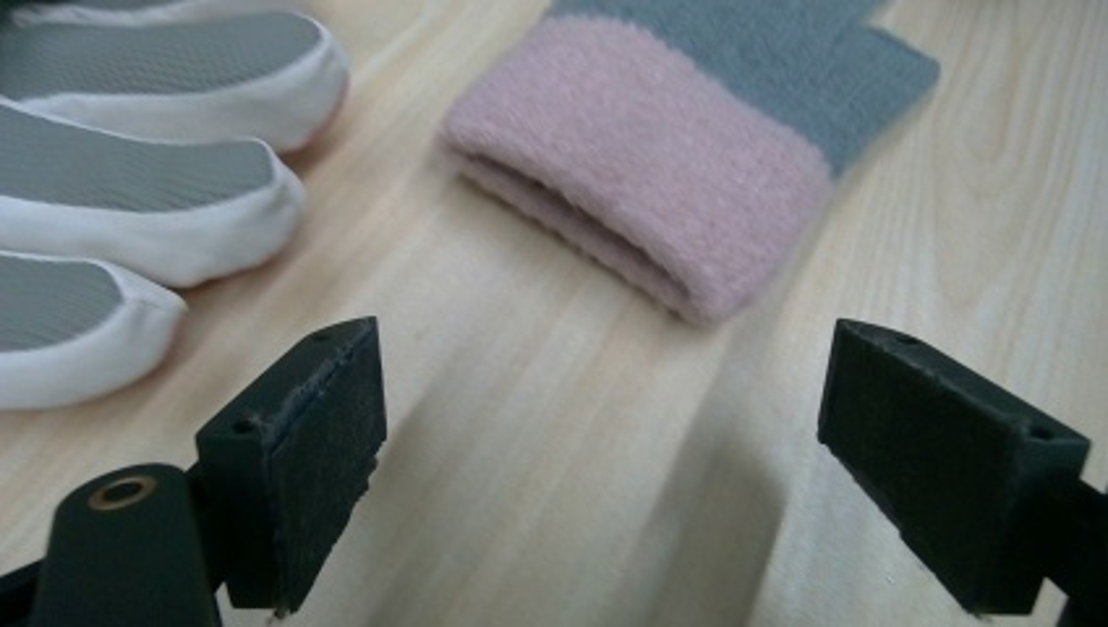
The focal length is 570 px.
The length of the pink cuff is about 77 millimetres.
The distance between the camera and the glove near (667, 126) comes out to 129 millimetres.
